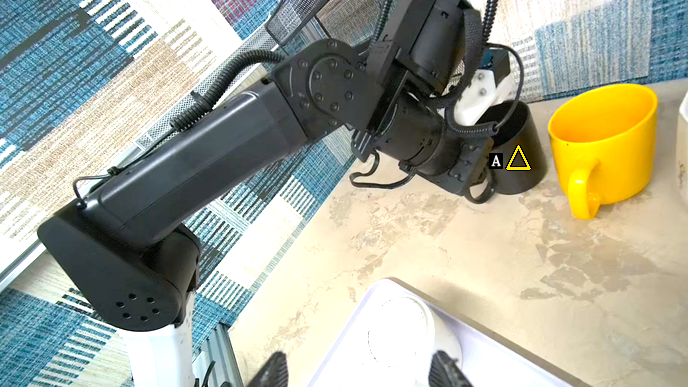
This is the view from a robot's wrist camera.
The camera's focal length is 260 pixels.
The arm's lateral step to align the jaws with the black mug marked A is 8 inches to the right.
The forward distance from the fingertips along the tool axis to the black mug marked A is 10 inches.
